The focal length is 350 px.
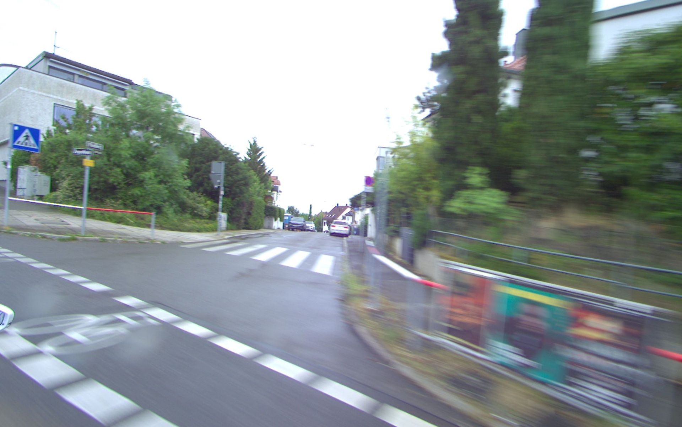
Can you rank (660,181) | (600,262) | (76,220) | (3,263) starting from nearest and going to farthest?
(600,262)
(660,181)
(3,263)
(76,220)

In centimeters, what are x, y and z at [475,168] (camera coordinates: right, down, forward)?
(275, -109, 723)

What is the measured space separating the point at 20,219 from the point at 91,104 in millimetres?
16096

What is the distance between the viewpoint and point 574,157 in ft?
18.7

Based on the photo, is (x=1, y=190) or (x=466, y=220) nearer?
(x=466, y=220)

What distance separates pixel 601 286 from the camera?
14.9ft

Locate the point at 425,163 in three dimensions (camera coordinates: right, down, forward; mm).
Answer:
(2730, -1863, 11485)

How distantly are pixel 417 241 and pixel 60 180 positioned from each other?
18.2 metres

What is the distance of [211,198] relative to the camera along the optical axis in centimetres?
2655

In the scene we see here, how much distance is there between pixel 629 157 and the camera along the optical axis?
5.63 m

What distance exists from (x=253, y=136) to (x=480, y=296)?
46053 millimetres

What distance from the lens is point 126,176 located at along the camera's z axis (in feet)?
57.3

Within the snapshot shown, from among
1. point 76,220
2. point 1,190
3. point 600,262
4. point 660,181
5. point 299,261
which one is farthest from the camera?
point 1,190

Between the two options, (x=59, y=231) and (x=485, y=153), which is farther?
(x=59, y=231)

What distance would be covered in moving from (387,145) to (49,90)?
2751 centimetres

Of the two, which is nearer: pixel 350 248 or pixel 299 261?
pixel 299 261

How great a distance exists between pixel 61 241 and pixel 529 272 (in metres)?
12.8

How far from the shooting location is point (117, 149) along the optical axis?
16496 millimetres

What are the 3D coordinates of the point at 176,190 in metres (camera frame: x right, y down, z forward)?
(-8.42, -1.60, 17.76)

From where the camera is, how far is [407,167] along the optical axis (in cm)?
1140

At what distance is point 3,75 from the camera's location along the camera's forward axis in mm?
27108

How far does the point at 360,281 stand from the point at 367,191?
7.90 metres

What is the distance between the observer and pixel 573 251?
4.99 metres
